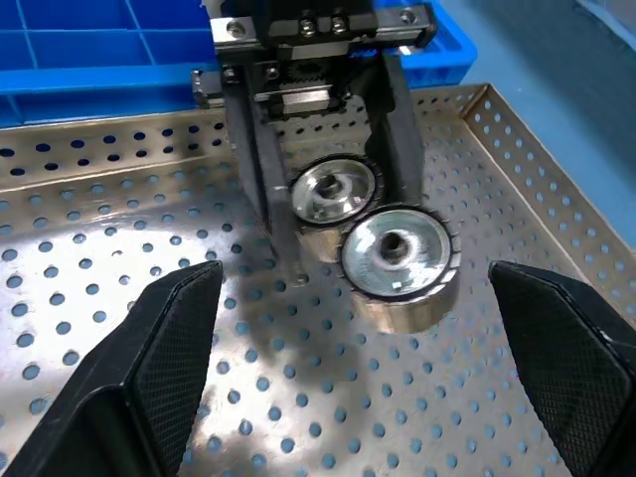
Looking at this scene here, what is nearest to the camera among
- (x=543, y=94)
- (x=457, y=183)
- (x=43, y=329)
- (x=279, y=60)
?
(x=279, y=60)

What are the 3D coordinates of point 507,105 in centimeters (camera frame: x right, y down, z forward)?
(15.7, -10.9, 31.6)

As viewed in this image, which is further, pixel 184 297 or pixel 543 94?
pixel 543 94

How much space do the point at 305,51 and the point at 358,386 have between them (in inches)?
5.83

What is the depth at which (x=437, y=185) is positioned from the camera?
11.17 inches

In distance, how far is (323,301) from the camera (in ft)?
0.68

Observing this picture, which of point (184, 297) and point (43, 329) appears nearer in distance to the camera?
point (184, 297)

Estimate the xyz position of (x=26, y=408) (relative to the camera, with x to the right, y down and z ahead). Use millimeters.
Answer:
(-107, 63, 145)

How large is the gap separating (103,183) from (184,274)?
144 mm

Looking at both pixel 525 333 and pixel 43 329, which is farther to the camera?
pixel 43 329

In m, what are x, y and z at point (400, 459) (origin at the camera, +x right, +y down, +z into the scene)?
(0.040, 0.101, 0.179)

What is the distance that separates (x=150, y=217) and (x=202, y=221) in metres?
0.03

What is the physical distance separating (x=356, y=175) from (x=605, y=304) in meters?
0.09

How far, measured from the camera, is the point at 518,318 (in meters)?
0.09

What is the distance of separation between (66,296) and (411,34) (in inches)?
6.92

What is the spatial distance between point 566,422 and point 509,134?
0.29m

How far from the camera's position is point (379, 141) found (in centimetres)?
15.5

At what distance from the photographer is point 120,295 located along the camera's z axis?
0.18m

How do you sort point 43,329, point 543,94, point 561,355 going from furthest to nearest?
point 543,94
point 43,329
point 561,355

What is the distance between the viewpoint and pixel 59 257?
0.576 feet

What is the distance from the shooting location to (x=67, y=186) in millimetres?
194

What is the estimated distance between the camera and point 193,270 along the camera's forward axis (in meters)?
0.09

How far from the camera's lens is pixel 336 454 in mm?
173
